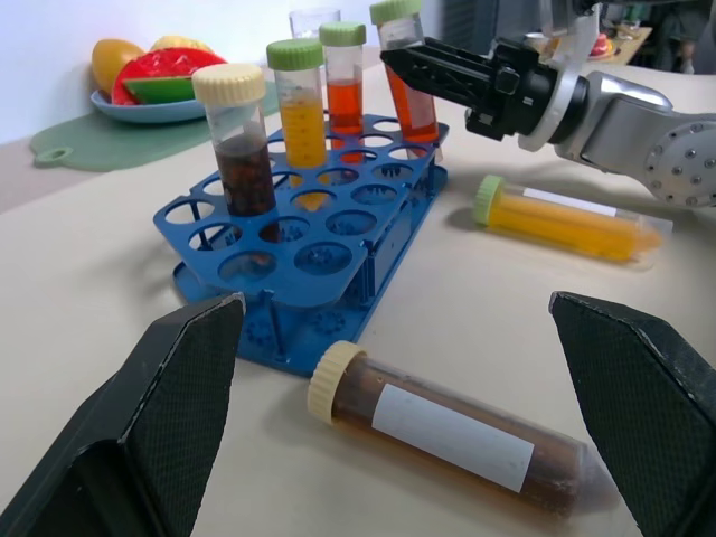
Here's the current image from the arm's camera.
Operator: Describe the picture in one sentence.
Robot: Between a gripper's dark jaws, capped tubes of coloured liquid stand in a blue rack or lie on a pale table, with another robot arm at the right and a plate of fruit-like items behind.
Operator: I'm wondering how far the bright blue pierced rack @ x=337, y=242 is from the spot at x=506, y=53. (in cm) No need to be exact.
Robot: 18 centimeters
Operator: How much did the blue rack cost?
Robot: The photo doesn't show the rack's price, so I can't tell.
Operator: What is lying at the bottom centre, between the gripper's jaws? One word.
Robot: Tube
